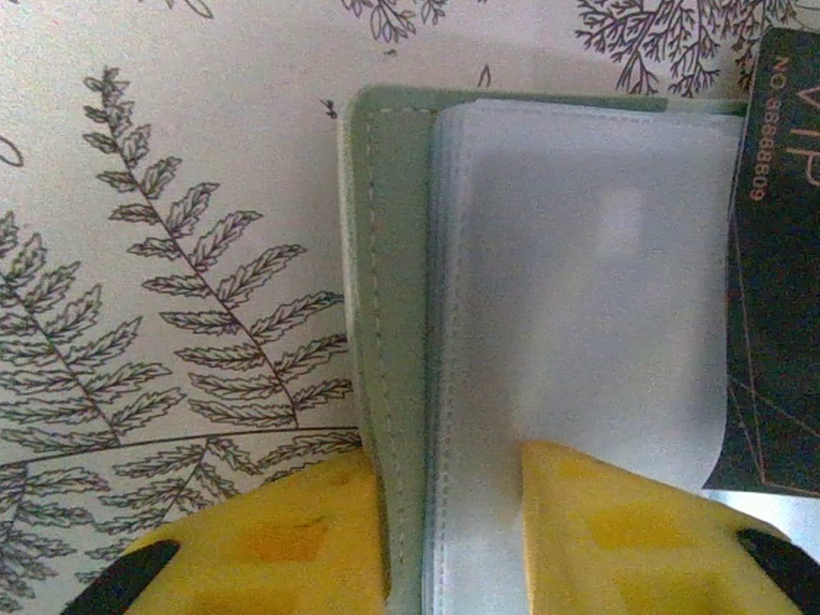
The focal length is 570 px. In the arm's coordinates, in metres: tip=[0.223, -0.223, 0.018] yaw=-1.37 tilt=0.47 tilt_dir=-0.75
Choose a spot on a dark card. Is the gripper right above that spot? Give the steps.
Dark card: pixel (817, 240)
Where the gripper would land: (455, 473)
Error right in the picture: about 0.065 m
Error up in the picture: about 0.035 m
Picture right, in the arm's axes = (cos(yaw), sin(yaw)) = (cos(-1.37), sin(-1.37)) = (0.199, -0.980)
Picture up, in the arm's axes = (-sin(yaw), cos(yaw)) = (0.980, 0.199)
Move = error right * picture right + error up * picture up = 0.065 * (0.199, -0.980) + 0.035 * (0.980, 0.199) = (0.047, -0.057) m
New position = tip + move = (0.223, -0.223) + (0.047, -0.057) = (0.270, -0.280) m
Distance to move = sqrt(0.047^2 + (-0.057)^2) = 0.074 m
Lined up (within 0.02 m)? 0.074 >= 0.02, so no
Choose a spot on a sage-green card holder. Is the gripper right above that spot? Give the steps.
Sage-green card holder: pixel (385, 132)
Where the gripper would land: (455, 473)
Error right in the picture: about -0.009 m
Error up in the picture: about 0.055 m
Picture right, in the arm's axes = (cos(yaw), sin(yaw)) = (cos(-1.37), sin(-1.37)) = (0.199, -0.980)
Picture up, in the arm's axes = (-sin(yaw), cos(yaw)) = (0.980, 0.199)
Move = error right * picture right + error up * picture up = -0.009 * (0.199, -0.980) + 0.055 * (0.980, 0.199) = (0.052, 0.020) m
New position = tip + move = (0.223, -0.223) + (0.052, 0.020) = (0.275, -0.203) m
Distance to move = sqrt(0.052^2 + 0.020^2) = 0.056 m
Lined up (within 0.02 m)? 0.056 >= 0.02, so no
